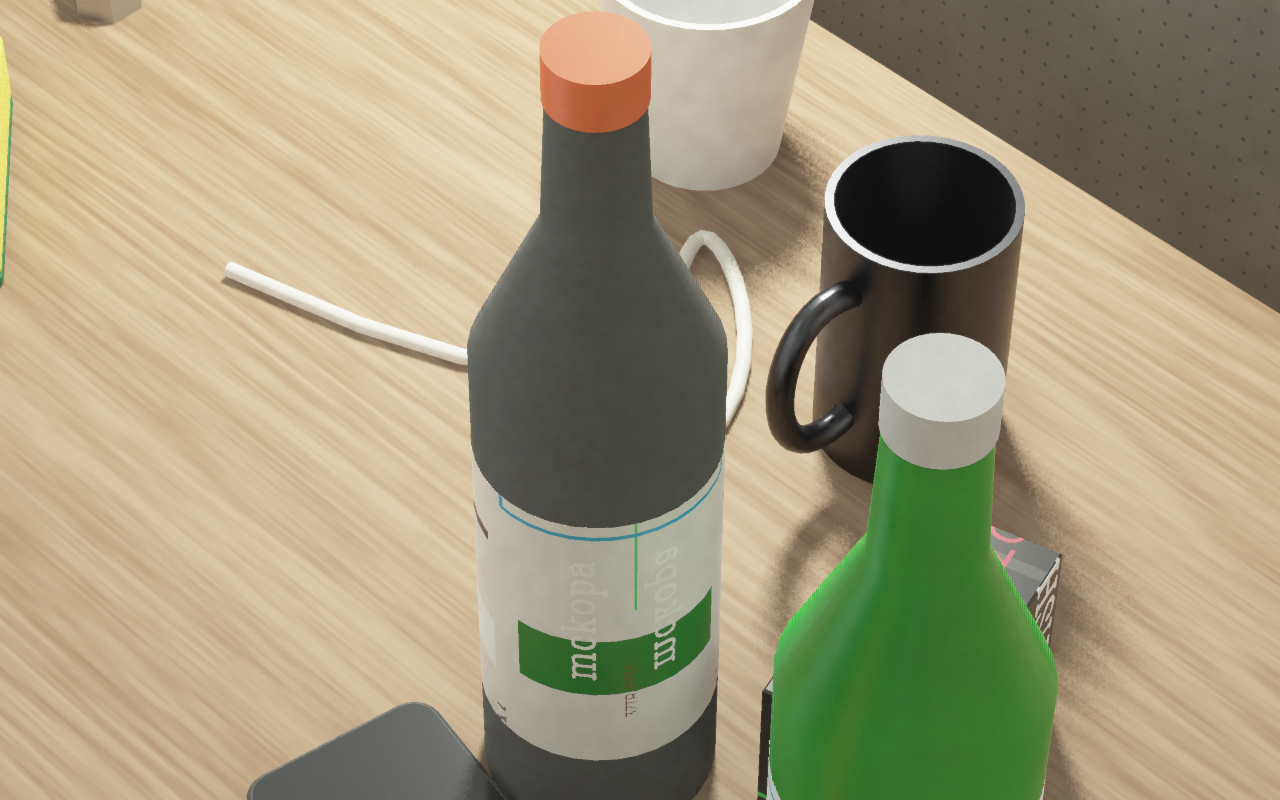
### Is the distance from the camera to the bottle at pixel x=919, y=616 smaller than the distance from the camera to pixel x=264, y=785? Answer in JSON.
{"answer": true}

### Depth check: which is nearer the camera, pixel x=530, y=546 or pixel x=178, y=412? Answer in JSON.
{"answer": "pixel x=530, y=546"}

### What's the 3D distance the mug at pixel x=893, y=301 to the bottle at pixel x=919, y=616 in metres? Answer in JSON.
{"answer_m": 0.29}

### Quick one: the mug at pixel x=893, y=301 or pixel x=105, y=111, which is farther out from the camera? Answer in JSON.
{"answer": "pixel x=105, y=111"}

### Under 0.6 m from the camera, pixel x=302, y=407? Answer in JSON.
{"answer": false}

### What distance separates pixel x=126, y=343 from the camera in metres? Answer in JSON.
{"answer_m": 1.28}

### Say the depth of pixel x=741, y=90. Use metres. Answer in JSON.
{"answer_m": 1.30}

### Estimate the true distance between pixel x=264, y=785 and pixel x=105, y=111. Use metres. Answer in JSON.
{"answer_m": 0.34}

